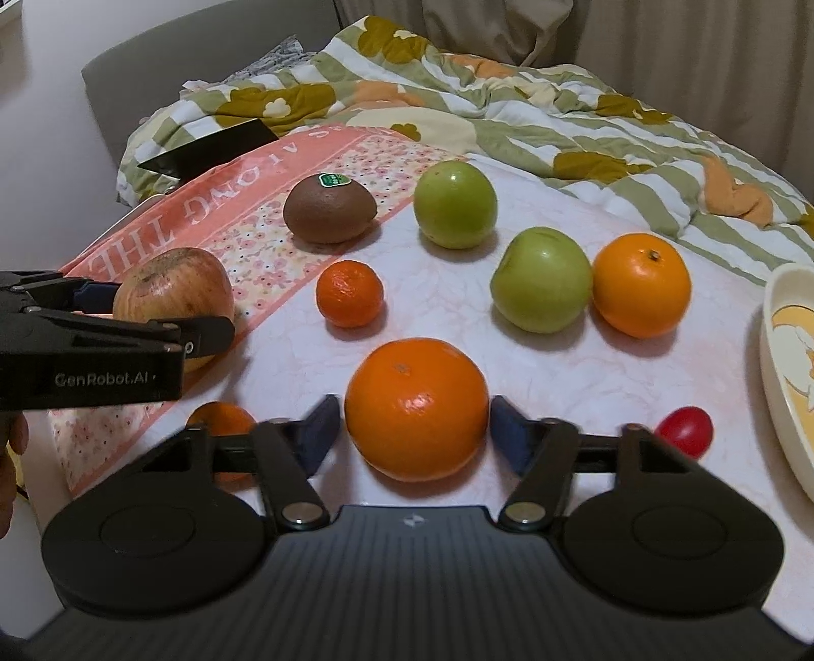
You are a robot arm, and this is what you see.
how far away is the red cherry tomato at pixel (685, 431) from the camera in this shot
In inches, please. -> 5.0
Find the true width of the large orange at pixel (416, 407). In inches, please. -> 1.9
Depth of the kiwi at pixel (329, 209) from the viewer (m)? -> 0.229
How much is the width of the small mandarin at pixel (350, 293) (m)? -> 0.036
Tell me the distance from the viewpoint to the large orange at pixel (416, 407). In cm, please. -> 11.4
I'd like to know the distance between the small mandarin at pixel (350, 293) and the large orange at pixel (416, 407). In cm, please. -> 8.9
